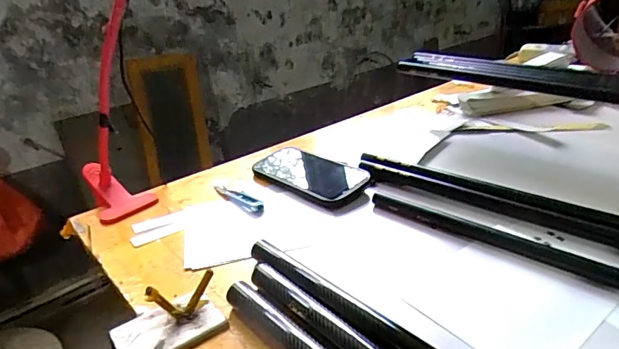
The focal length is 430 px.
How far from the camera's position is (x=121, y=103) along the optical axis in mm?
1454

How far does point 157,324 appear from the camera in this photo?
35.7cm

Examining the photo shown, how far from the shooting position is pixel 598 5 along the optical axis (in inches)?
39.59

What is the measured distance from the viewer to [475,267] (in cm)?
42.0

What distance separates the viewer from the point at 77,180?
141.1 cm

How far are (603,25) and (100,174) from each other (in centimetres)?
114.2

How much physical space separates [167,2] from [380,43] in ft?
3.60

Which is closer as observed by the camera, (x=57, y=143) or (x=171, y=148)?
(x=57, y=143)

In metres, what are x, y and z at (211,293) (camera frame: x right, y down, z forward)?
(-0.089, 0.108, 0.393)

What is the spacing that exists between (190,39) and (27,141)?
2.033ft

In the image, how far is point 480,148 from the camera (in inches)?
25.31

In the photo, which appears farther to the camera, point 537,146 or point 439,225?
point 537,146

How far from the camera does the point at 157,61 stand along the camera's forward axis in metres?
1.48

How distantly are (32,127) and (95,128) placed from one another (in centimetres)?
17.3

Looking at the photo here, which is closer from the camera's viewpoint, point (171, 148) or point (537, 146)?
point (537, 146)

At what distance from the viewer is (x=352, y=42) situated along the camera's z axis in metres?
2.06

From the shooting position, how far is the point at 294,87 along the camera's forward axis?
1.85 metres

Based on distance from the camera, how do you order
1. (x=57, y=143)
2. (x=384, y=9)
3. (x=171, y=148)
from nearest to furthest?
1. (x=57, y=143)
2. (x=171, y=148)
3. (x=384, y=9)

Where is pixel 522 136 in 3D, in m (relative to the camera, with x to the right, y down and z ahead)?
(0.327, -0.058, 0.666)

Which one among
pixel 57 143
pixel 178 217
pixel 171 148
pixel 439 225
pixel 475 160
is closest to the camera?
pixel 439 225

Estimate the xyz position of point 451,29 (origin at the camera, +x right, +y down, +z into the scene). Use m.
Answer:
(0.788, -0.804, 2.394)

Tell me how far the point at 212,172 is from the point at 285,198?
14.3 centimetres

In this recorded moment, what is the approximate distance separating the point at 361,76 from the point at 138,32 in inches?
40.11
